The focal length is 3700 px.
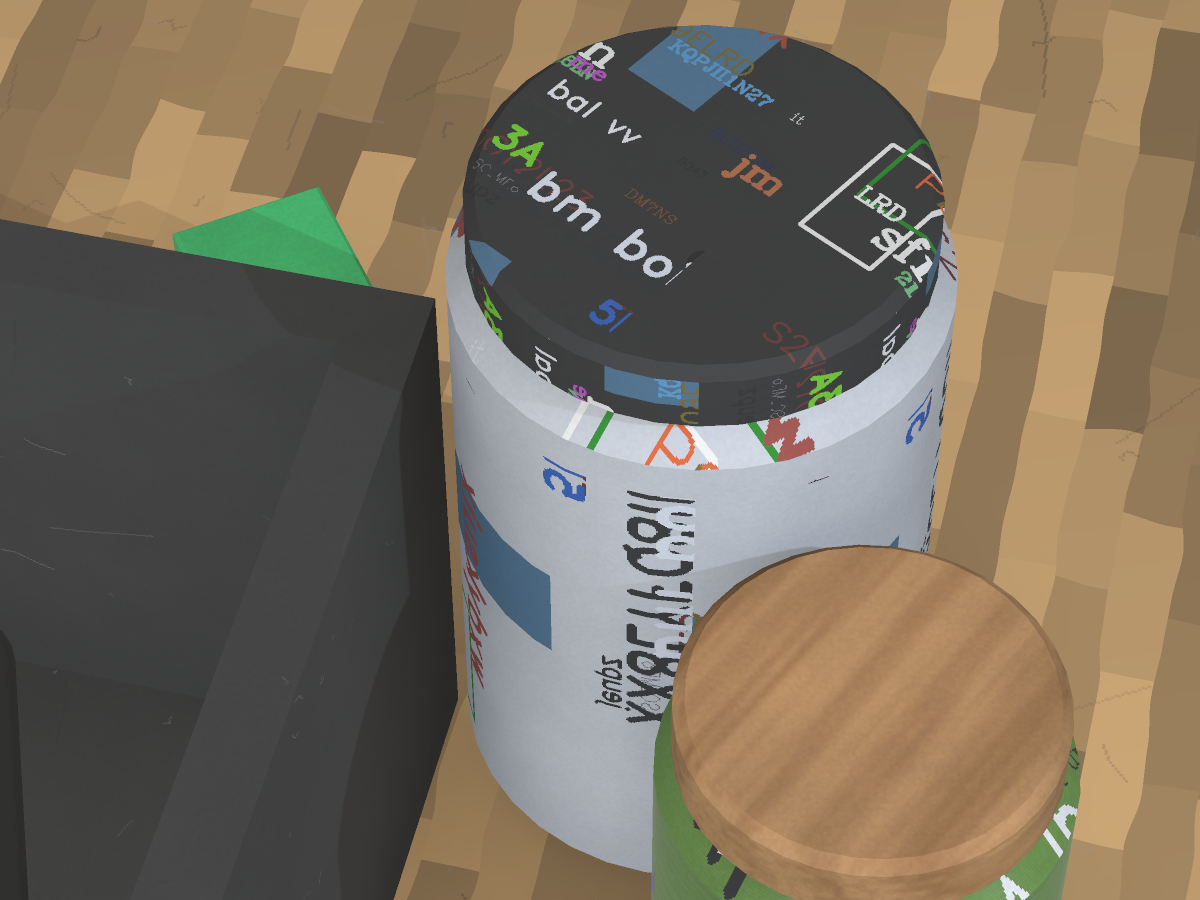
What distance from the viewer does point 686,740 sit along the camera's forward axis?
58.7 cm

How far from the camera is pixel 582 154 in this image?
0.612 metres

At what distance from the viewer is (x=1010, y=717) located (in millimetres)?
589

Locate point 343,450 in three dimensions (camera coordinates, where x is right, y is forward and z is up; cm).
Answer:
(-4.2, 61.1, 0.0)

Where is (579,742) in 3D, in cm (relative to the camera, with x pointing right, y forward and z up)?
(-0.4, 66.8, -5.3)

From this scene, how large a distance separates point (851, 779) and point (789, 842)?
15mm

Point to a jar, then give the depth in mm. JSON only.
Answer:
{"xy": [676, 380], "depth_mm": 585}

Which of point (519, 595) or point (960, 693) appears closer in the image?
point (960, 693)

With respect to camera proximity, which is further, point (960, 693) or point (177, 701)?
point (177, 701)

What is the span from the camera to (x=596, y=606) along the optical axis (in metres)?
0.632

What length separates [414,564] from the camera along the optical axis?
0.657m

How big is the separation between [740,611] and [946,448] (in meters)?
0.171

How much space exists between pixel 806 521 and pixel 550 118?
0.080 metres

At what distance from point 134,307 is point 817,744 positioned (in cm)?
14.1

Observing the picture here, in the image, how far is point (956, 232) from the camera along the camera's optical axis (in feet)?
2.628

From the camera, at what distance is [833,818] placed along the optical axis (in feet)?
1.893

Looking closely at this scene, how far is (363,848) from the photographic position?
65.9cm

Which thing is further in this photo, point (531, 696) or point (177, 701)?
point (177, 701)
